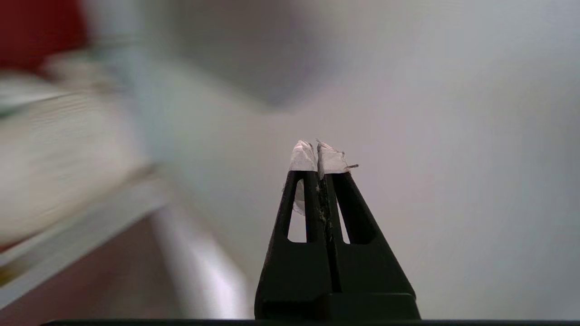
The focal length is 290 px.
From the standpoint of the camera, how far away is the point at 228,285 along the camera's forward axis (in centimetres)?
72.4

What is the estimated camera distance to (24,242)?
0.426 m

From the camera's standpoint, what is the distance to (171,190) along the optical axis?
618 mm

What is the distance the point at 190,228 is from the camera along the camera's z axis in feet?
2.224

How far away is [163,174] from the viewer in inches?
23.02
